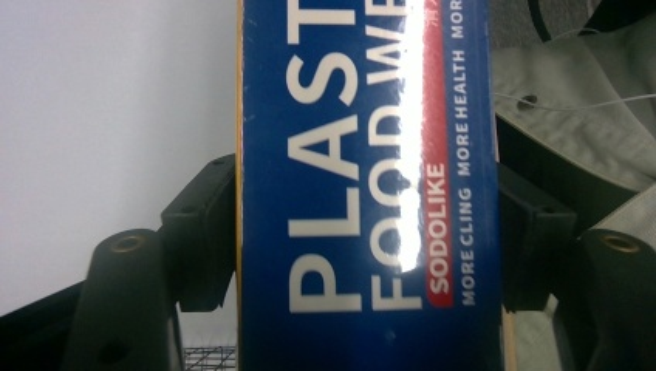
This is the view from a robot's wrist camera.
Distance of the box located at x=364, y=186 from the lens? 2.9 inches
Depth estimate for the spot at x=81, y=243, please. 9.7 inches
